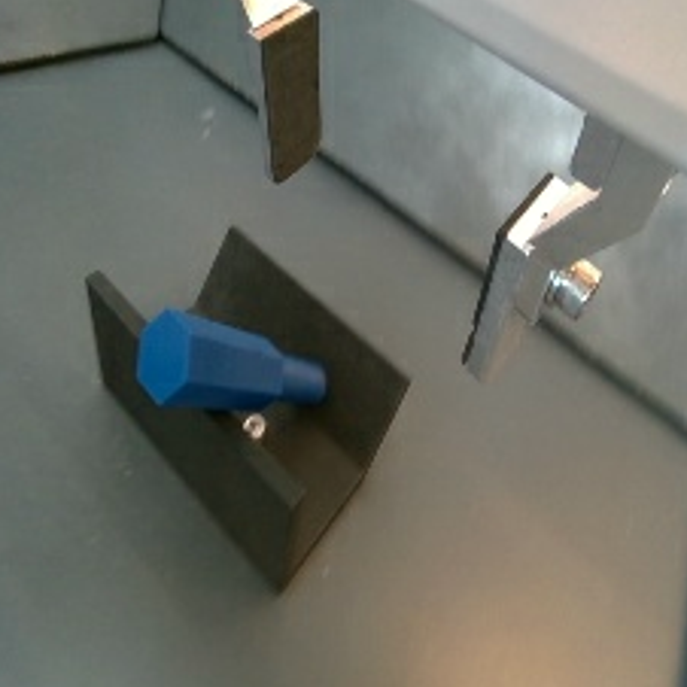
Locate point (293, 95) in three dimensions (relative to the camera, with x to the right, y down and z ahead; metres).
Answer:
(-0.016, -0.059, 0.151)

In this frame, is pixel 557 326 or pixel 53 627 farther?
pixel 557 326

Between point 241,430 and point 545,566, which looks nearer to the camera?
point 241,430

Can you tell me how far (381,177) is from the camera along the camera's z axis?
383mm

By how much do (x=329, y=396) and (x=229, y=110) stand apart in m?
0.279

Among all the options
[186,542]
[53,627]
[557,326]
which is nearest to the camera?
[53,627]

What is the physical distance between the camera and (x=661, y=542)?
244 millimetres

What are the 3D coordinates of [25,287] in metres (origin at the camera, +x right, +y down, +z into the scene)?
(-0.173, -0.023, 0.259)

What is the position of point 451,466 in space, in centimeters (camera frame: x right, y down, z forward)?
(5.6, 4.8, 24.7)

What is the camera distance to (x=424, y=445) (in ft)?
0.823

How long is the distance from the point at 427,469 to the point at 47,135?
1.068ft

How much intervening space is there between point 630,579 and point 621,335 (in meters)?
0.131

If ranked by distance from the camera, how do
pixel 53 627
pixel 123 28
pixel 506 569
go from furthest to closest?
pixel 123 28 → pixel 506 569 → pixel 53 627

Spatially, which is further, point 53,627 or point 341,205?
point 341,205

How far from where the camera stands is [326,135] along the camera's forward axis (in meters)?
0.405

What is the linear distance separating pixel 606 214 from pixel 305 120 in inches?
3.96

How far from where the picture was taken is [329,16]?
0.420m

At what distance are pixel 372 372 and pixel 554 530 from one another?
11.0 centimetres

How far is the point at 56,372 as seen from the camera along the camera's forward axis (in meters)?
0.232

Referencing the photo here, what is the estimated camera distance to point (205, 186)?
1.149 ft

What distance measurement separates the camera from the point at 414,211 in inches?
14.58

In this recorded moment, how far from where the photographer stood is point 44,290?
10.27 inches

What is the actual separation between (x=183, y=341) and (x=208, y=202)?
21.7cm
